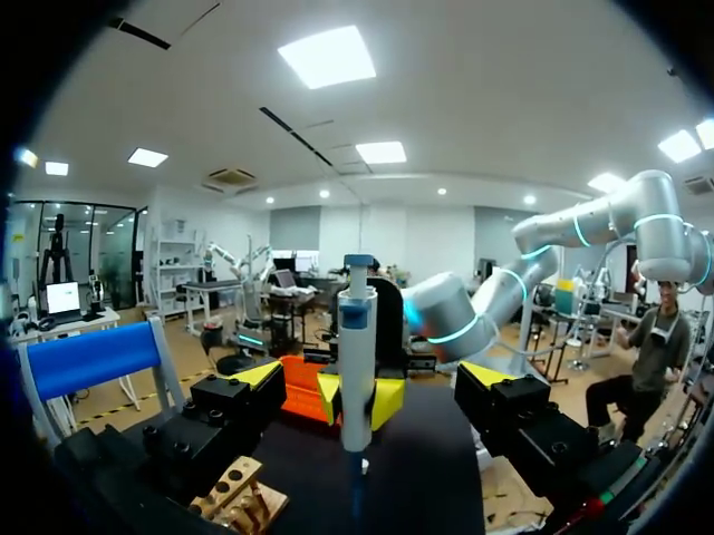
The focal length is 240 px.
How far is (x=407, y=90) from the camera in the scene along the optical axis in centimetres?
156.6

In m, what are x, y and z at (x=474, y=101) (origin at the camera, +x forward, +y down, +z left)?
(1.554, -1.622, -0.970)

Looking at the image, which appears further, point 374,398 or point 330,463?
point 330,463

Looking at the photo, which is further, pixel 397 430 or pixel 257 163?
pixel 257 163

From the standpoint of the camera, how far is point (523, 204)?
4.128m

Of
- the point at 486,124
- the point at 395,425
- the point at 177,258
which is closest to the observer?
the point at 395,425

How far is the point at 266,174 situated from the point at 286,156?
2.794 ft

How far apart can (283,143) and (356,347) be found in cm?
316.6

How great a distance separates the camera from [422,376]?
2270 millimetres

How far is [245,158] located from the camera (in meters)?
2.817

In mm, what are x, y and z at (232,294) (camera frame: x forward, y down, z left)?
(4992, 378, 3242)

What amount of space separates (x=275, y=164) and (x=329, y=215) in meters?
2.464

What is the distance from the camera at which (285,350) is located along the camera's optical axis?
261.7 cm

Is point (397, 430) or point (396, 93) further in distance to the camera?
point (396, 93)

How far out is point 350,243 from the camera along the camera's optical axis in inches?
216.59

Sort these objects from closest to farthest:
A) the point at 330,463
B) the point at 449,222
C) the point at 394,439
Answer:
the point at 330,463 → the point at 394,439 → the point at 449,222

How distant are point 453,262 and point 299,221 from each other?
386.5cm

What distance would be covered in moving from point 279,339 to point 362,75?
288.8 cm

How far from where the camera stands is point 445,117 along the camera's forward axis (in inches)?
75.67

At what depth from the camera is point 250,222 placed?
18.106 ft

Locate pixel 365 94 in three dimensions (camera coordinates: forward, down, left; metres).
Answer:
(1.647, -1.656, 0.029)

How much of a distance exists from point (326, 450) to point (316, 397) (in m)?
0.121

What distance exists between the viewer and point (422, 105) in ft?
5.806
